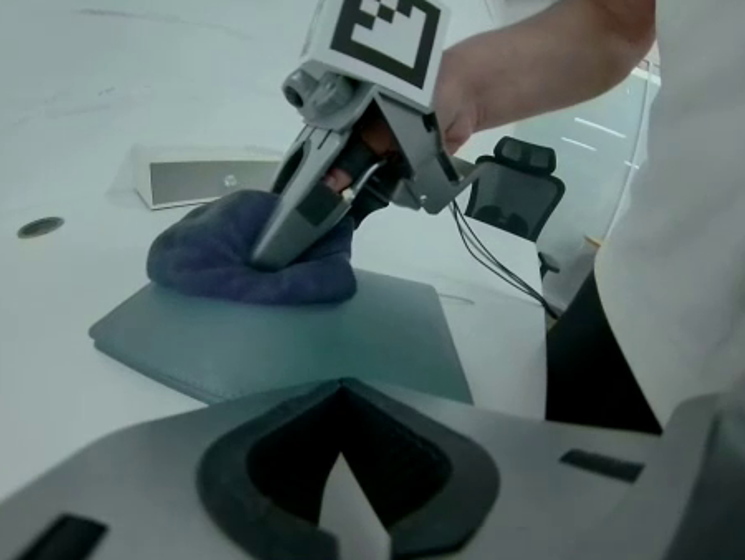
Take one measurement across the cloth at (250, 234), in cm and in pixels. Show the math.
Physical size: about 7.6 cm
Endpoints: (250, 191), (250, 304)
Size in the image = 304 - 191 = 113 px
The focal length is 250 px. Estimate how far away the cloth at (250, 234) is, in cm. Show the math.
Depth = focal length * physical size / size in the image = 250 * 7.6 / 113 = 16.8 cm
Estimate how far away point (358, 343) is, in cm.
14.7
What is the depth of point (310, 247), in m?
0.171
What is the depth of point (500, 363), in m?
0.156
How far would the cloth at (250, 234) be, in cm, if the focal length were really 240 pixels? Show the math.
Depth = focal length * physical size / size in the image = 240 * 7.6 / 113 = 16.1 cm
